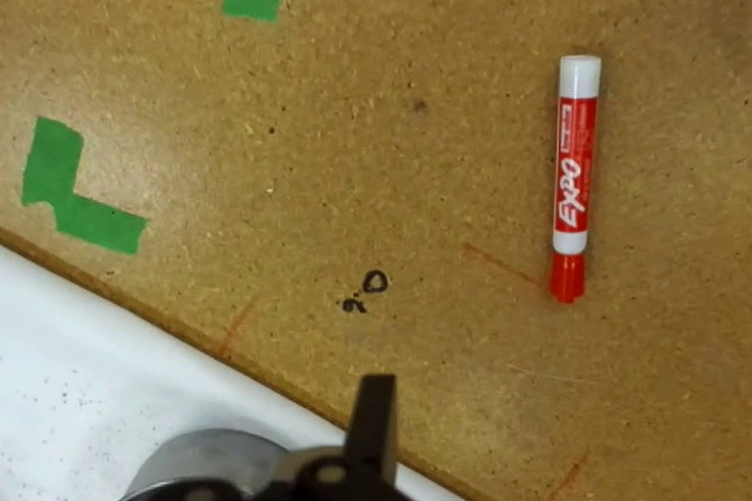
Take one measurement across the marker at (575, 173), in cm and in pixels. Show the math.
Real size ≈ 12.2 cm
Edges: (569, 302), (581, 55)
Apparent size = sqrt((581 - 569)^2 + (302 - 55)^2) = 247 px
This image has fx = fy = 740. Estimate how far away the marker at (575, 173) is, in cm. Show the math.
Distance from the camera = focal length * real size / apparent size = 740 * 12.2 / 247 = 36.6 cm
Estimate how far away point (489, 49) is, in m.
0.344
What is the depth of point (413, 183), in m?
0.368
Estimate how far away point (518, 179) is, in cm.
37.1
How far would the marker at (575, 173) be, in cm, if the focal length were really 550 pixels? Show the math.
Distance from the camera = focal length * real size / apparent size = 550 * 12.2 / 247 = 27.2 cm
